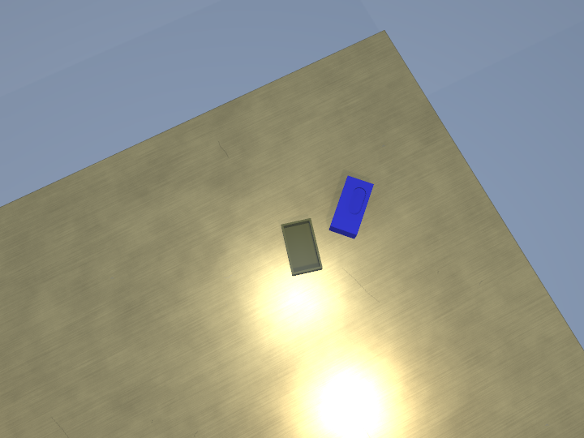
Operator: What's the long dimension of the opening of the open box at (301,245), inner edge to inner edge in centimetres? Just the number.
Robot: 6.0
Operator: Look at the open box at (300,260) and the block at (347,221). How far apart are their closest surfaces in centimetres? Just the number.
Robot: 2.1
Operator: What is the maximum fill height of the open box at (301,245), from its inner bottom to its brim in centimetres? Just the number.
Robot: 1.5
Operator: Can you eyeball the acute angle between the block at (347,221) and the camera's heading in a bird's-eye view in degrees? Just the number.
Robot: 21
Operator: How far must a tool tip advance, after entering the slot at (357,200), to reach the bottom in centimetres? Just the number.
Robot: 0.4
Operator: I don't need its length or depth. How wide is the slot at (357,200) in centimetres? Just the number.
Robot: 1.6
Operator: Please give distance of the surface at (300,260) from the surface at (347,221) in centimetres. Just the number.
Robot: 7.8
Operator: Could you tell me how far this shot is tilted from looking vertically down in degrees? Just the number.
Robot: 13
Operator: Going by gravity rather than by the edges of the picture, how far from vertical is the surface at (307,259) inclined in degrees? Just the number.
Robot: 90
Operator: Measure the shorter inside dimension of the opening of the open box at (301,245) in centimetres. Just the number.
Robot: 3.4
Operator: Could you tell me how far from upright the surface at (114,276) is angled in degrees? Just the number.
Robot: 90
